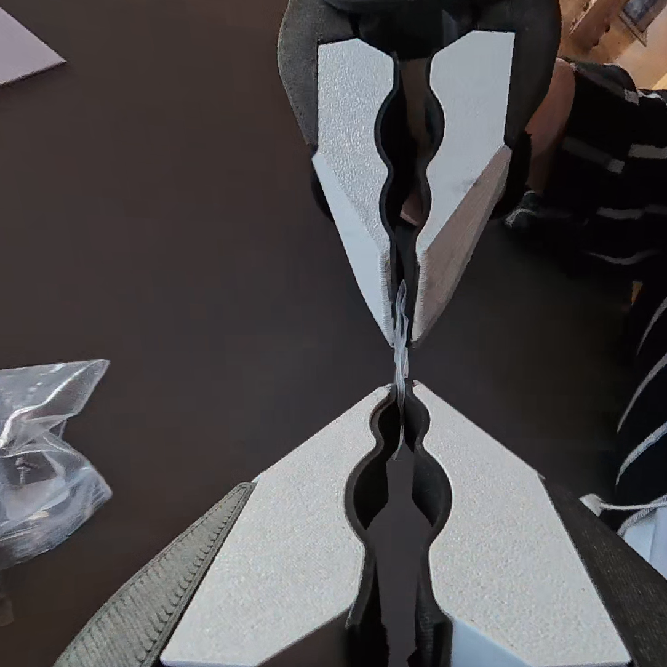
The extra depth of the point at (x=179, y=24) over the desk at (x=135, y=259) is 0.080 m.
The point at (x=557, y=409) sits 0.260 m from the camera.
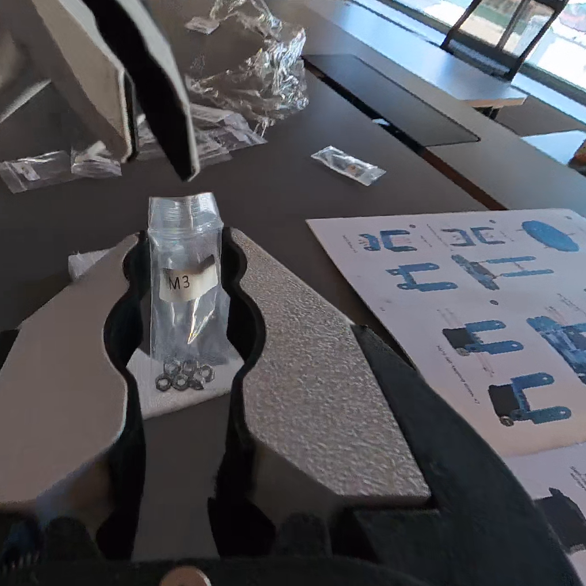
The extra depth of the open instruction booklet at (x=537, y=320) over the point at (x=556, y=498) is 0.083 m.
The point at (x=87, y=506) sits 0.065 m from the camera.
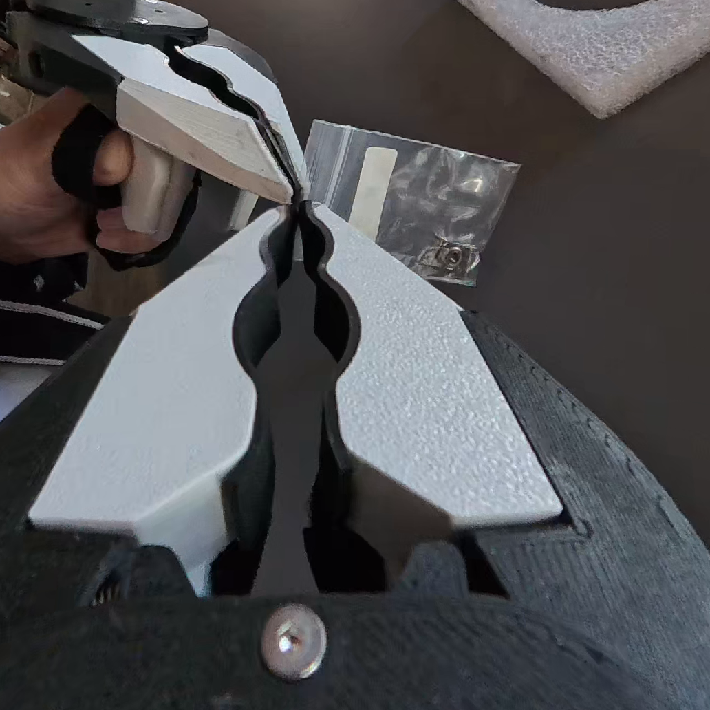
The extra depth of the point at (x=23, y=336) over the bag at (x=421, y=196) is 0.105 m.
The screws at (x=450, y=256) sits 0.155 m from the camera.
